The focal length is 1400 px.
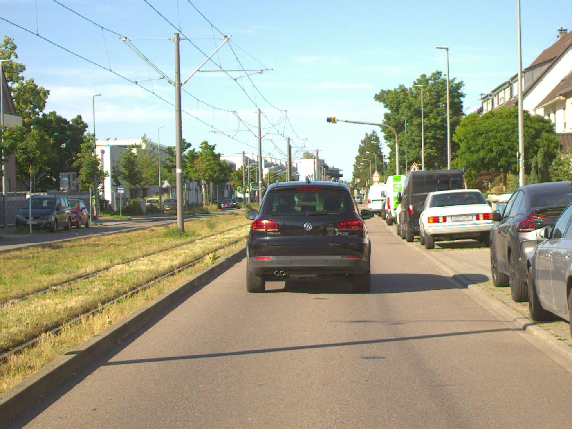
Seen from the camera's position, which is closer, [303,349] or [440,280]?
[303,349]

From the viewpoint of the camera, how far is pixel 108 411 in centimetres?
976

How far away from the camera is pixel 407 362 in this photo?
490 inches

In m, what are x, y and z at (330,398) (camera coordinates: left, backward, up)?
(-0.33, -10.37, -1.35)

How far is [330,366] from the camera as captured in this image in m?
12.2

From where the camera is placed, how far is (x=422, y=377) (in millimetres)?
11379

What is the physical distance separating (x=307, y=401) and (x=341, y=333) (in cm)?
495

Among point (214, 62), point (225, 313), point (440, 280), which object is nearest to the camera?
point (225, 313)

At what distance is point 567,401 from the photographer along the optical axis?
10.2 meters

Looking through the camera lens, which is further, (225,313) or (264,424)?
(225,313)

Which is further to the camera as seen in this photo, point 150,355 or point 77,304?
point 77,304

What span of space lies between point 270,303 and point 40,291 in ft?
15.6

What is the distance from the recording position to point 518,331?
49.6 ft

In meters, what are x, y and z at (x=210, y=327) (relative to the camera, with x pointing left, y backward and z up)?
(0.84, -15.61, -1.25)

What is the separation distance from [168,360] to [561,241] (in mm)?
4575

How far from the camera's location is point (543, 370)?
1174 cm

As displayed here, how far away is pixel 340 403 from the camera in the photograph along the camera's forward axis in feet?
33.1

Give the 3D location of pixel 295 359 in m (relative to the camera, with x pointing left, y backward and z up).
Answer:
(-0.09, -12.71, -1.31)

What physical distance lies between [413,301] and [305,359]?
253 inches

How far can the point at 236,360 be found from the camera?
12.9 meters

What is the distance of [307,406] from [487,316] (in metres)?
7.20

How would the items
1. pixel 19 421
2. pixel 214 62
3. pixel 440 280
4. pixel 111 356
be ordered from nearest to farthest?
pixel 19 421 → pixel 111 356 → pixel 440 280 → pixel 214 62

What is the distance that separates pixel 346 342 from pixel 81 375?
346 cm
